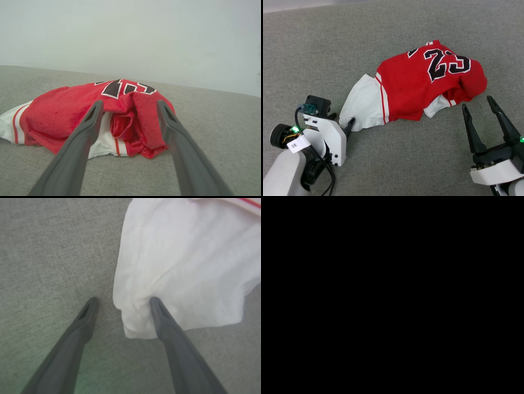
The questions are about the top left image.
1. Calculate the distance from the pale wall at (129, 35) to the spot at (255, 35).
Close to 44.9 centimeters.
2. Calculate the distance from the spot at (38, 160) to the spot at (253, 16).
Close to 68.2 centimeters.
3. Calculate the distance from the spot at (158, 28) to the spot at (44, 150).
Close to 50.9 centimeters.
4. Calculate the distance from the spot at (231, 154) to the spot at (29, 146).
Close to 30.2 centimeters.
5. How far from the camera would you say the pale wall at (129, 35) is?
About 52.4 centimeters.
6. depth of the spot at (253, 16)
The camera is 41.7 centimeters from the spot at (253, 16).
